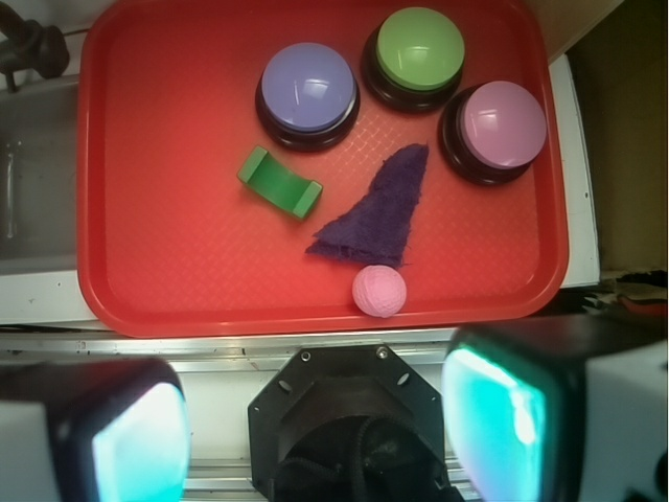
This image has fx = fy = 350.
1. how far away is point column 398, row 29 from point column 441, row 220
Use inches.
6.5 inches.
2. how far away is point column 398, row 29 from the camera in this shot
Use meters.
0.279 meters.
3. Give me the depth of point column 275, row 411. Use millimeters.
278 millimeters.
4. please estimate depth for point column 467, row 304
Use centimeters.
29.5 centimeters.
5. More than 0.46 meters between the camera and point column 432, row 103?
No.
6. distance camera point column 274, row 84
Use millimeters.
274 millimeters.
